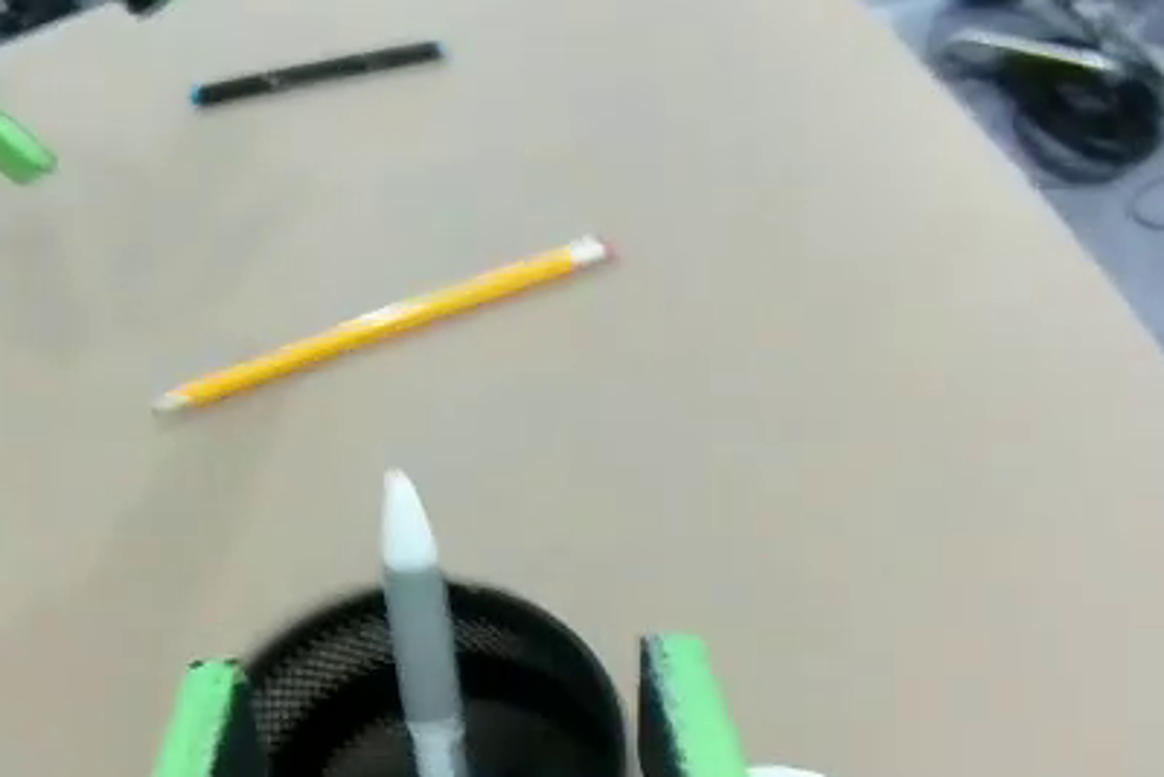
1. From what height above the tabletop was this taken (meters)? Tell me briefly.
The camera is at 0.273 m.
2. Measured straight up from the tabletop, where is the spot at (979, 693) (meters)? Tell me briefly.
Its height is 0.000 m.
